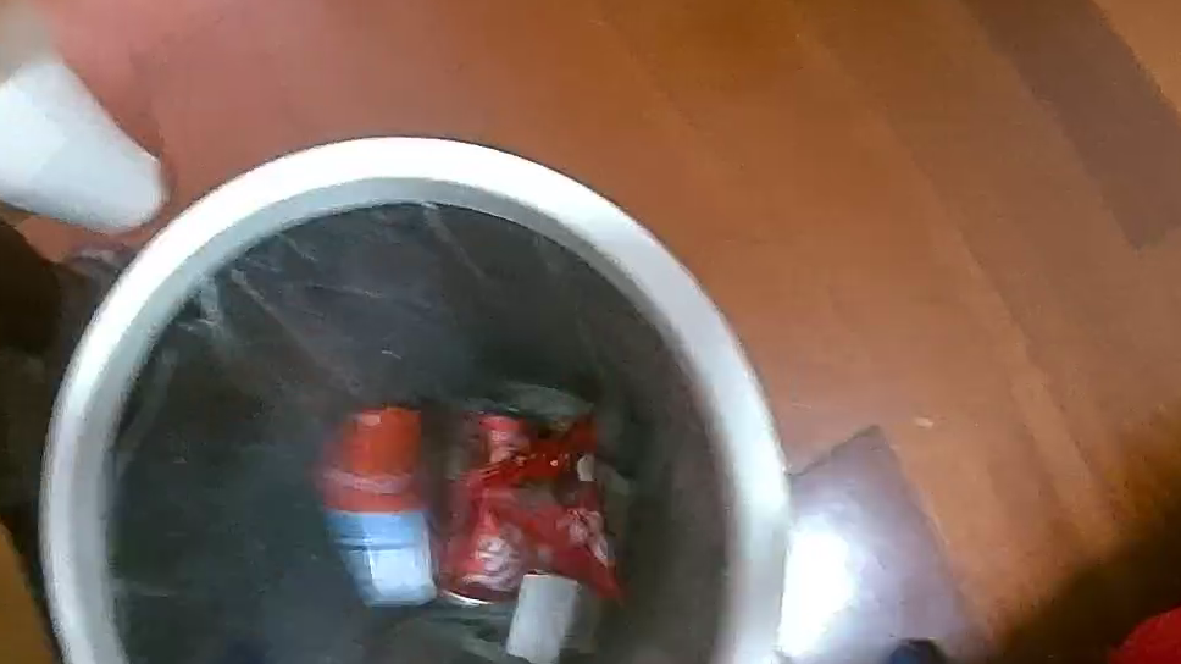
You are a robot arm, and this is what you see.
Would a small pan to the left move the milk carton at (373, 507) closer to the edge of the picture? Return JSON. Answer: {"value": "no"}
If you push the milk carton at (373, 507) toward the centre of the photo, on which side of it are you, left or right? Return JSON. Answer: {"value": "left"}
